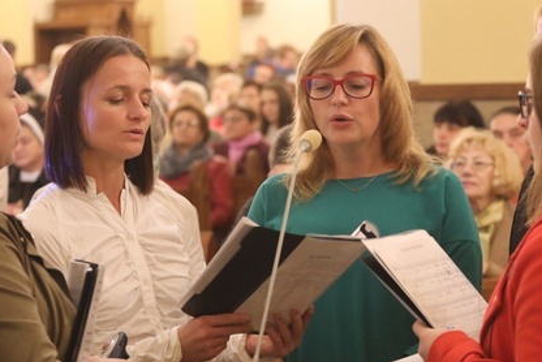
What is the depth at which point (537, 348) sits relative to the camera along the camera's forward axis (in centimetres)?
195

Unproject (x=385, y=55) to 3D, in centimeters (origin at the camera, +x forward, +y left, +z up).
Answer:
(286, -26, 29)

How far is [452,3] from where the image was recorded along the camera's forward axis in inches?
270

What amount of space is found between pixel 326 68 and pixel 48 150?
631 mm

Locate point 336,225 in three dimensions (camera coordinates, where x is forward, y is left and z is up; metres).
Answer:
(2.74, -0.14, -0.10)

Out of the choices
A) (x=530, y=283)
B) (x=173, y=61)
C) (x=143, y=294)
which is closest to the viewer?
(x=530, y=283)

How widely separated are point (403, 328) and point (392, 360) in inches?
2.8

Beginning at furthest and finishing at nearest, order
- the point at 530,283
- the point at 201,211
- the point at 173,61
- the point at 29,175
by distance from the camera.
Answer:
the point at 173,61
the point at 201,211
the point at 29,175
the point at 530,283

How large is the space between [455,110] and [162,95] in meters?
5.21

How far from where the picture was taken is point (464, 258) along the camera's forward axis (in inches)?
107

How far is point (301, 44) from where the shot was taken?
894 inches

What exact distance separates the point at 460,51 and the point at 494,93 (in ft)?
0.97

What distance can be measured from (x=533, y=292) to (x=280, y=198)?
3.18 ft

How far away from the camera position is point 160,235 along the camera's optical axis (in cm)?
273

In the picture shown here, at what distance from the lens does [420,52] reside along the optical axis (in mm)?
6975

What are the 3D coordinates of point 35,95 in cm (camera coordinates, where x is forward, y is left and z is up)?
(967, 177, 64)

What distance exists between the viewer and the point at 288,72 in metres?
16.7

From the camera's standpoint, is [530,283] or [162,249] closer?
[530,283]

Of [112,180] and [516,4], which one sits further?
[516,4]

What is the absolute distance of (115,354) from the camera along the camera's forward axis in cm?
238

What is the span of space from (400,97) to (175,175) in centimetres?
597

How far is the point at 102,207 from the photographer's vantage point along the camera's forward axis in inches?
105
